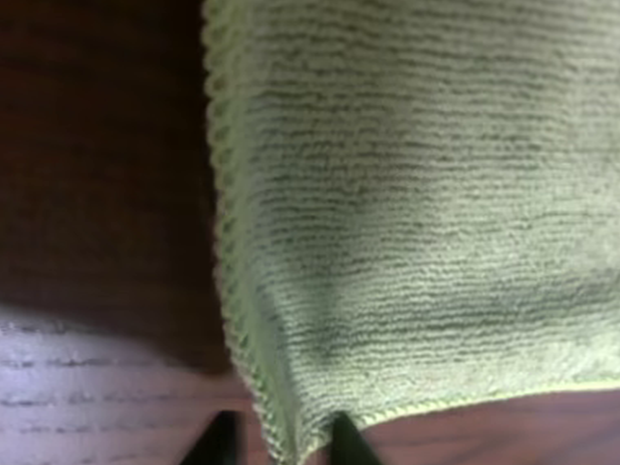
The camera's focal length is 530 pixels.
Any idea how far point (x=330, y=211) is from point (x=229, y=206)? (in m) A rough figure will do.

About 0.02 m

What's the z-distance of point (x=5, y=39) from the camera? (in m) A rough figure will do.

About 0.06 m

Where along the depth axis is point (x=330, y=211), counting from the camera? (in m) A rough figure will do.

About 0.09 m

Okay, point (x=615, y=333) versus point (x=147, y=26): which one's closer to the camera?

Point (x=147, y=26)

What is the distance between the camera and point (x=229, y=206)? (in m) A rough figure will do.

About 0.08 m

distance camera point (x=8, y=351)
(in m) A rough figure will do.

About 0.08 m

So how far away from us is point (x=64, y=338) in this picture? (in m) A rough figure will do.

About 0.09 m

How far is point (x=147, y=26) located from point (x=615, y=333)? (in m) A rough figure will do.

About 0.13 m

